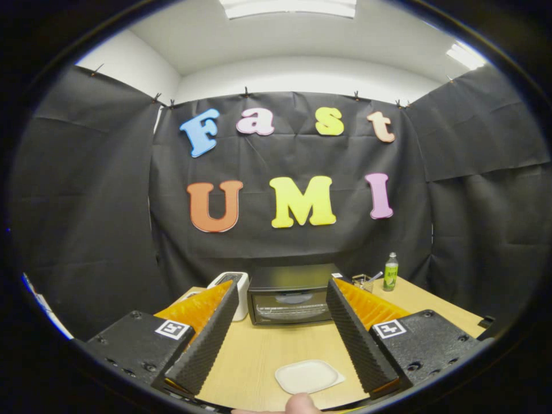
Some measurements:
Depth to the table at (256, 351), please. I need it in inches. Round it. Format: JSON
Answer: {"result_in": 15}
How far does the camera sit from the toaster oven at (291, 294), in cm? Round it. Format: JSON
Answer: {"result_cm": 48}
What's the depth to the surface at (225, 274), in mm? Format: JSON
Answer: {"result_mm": 698}
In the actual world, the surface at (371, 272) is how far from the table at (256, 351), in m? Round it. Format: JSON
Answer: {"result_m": 0.82}
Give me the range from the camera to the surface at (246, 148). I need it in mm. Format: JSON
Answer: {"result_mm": 1030}
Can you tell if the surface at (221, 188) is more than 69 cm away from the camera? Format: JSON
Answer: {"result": true}
